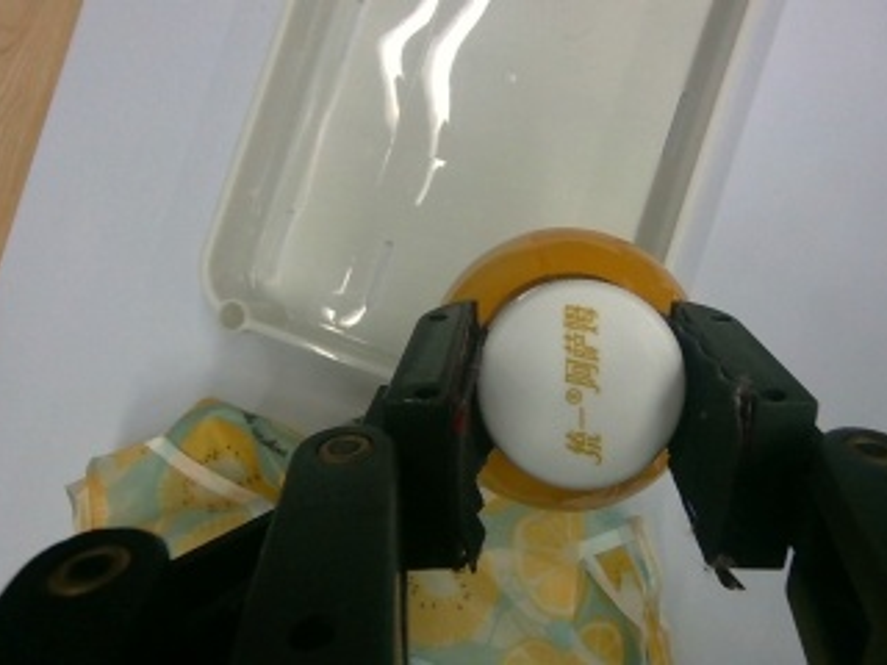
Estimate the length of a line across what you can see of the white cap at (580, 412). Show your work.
Real size ≈ 3.2 cm
Edges: (580, 281), (580, 489)
Apparent size = 489 - 281 = 208 px
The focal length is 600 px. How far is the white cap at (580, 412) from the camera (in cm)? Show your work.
Depth = focal length × real size / apparent size = 600 × 3.2 / 208 = 9.2 cm
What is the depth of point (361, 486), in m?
0.07
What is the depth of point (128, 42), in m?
0.32
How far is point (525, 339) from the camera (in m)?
0.09
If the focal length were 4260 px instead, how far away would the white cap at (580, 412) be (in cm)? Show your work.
Depth = focal length × real size / apparent size = 4260 × 3.2 / 208 = 65.5 cm
